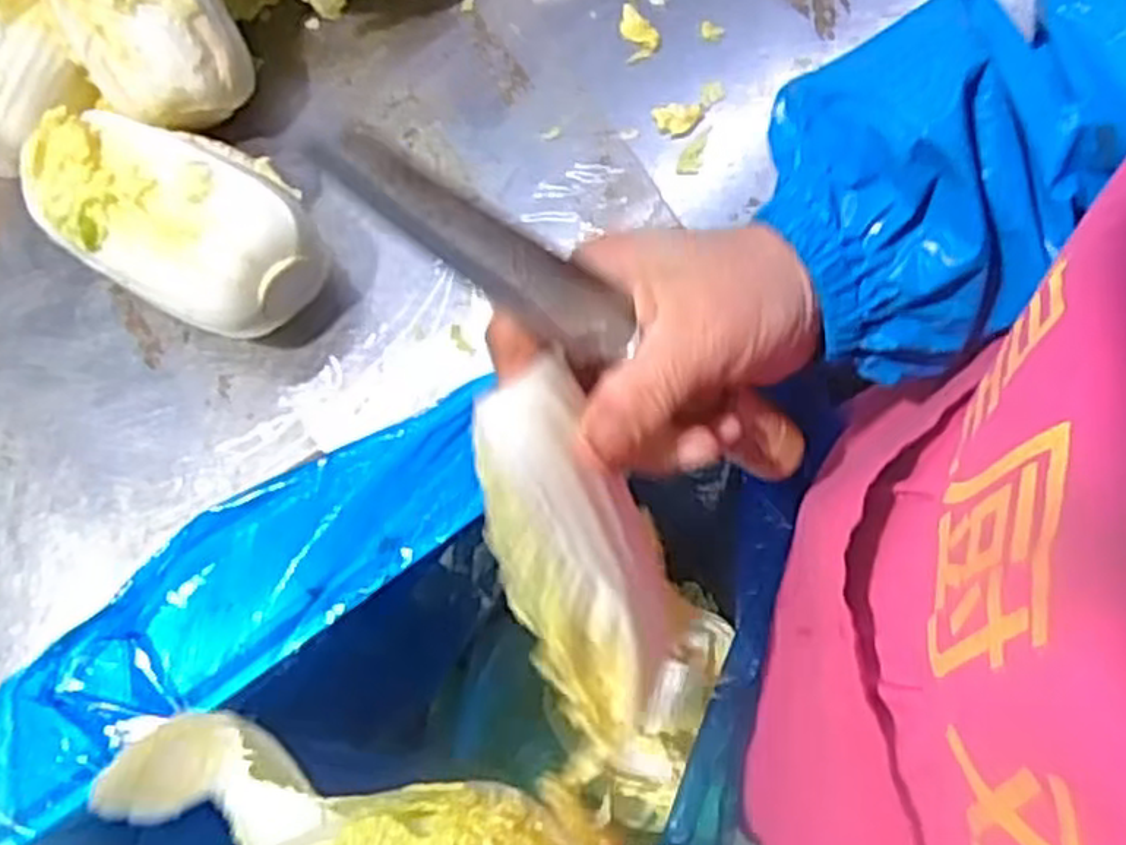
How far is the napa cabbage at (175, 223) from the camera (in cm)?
48.3
